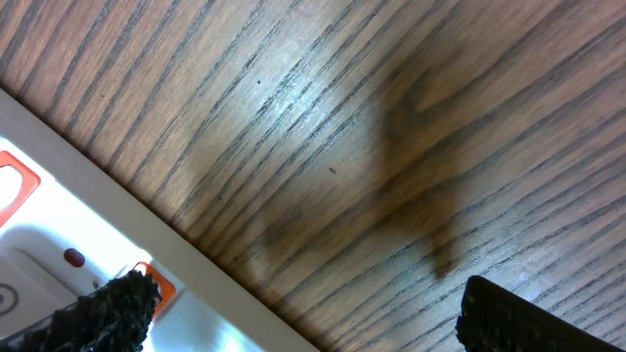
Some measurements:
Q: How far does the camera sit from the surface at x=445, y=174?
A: About 9.8 centimetres
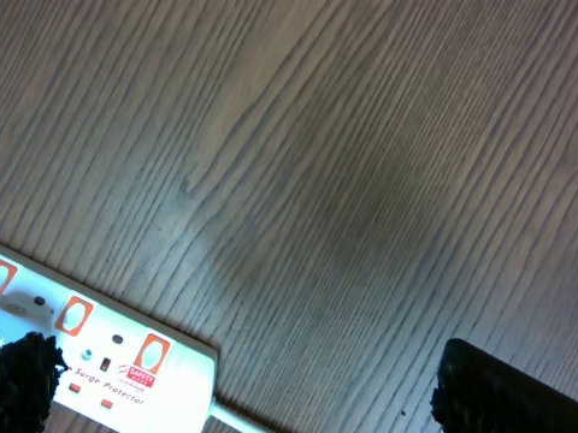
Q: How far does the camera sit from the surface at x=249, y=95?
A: About 26.1 centimetres
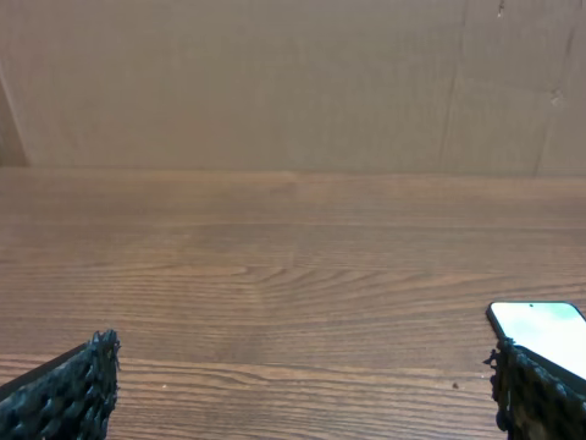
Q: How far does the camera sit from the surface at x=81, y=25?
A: About 55.4 centimetres
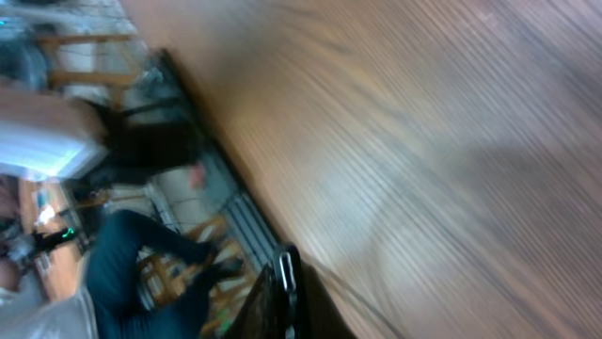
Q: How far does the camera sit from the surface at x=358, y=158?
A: About 28.1 centimetres
